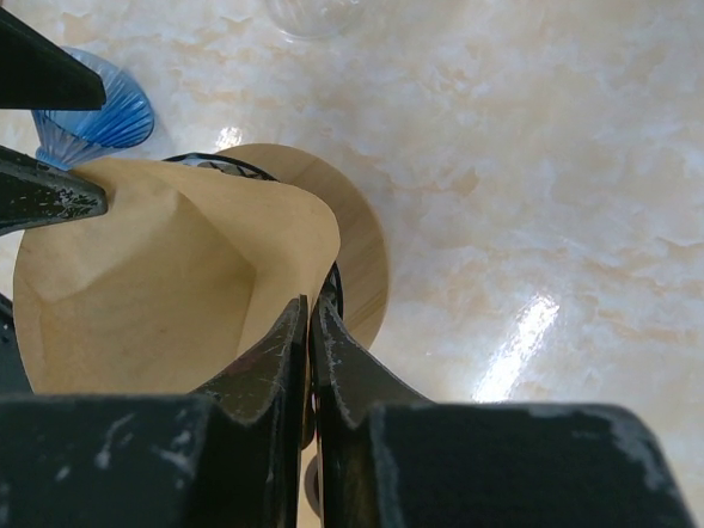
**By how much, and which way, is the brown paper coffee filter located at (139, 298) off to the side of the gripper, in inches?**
left by 2.3 in

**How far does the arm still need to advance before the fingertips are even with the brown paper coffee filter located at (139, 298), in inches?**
0.3 in

